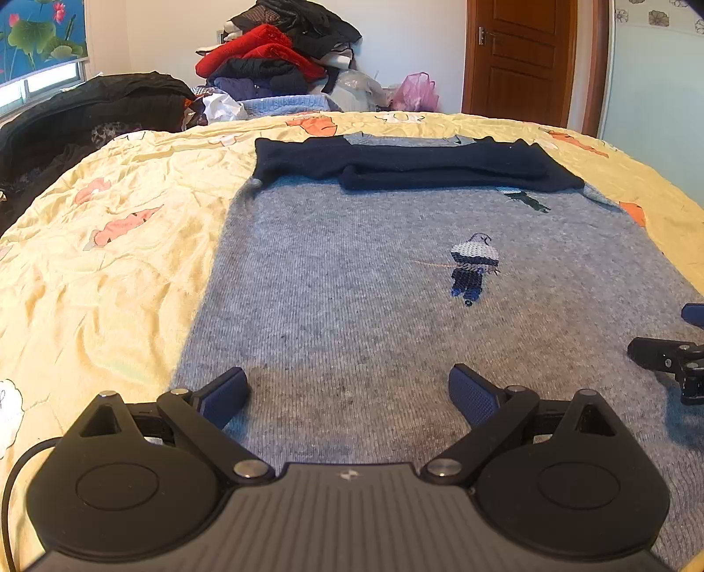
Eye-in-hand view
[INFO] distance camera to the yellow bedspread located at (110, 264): 220 millimeters
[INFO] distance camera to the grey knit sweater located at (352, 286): 193 millimeters
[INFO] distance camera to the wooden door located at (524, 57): 1674 millimeters
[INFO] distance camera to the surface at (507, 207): 279 millimeters
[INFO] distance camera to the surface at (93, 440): 54 millimeters
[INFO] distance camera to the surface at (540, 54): 1627 millimeters
